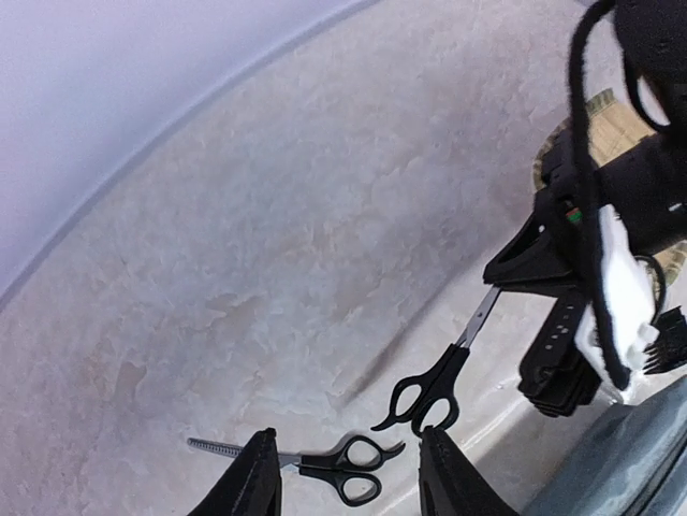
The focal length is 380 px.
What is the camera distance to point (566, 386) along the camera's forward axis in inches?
5.08

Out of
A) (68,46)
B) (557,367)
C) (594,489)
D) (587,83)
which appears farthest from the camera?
(587,83)

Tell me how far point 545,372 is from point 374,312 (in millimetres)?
165

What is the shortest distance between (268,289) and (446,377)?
15.5 cm

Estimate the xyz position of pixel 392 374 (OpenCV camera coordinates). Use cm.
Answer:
(3.5, 8.5, 26.9)

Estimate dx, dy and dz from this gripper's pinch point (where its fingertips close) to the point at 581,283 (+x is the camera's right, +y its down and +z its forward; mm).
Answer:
(103, -40, 50)

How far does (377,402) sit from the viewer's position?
0.26 m

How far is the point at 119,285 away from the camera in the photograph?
1.046 ft

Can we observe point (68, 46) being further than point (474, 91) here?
No

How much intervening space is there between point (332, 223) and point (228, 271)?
9.8 cm

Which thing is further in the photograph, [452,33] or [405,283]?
[452,33]

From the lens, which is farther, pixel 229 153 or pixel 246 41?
pixel 246 41

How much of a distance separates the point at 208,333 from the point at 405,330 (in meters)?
0.16

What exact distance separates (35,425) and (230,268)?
278 mm

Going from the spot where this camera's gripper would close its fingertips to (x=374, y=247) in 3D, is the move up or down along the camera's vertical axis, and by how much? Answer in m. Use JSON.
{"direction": "up", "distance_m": 0.060}

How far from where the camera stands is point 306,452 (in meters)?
0.25

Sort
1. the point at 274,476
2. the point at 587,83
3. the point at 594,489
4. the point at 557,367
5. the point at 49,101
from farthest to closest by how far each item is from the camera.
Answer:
the point at 587,83 > the point at 49,101 > the point at 594,489 > the point at 557,367 > the point at 274,476

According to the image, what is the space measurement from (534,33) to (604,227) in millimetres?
398

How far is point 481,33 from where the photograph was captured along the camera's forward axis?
397 millimetres

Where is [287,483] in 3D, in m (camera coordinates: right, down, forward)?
(-0.043, 0.166, 0.246)

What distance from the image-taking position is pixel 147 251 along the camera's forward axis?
0.33m

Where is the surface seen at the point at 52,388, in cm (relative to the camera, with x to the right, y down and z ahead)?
(-29.4, 13.0, 28.6)

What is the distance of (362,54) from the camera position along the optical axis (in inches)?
15.56

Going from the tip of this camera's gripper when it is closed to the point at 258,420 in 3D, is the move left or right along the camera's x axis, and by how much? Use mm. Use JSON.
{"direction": "left", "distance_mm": 67}

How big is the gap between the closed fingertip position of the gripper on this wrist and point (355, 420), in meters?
0.18

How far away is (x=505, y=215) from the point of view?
306 mm

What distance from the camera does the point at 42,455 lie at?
0.26 metres
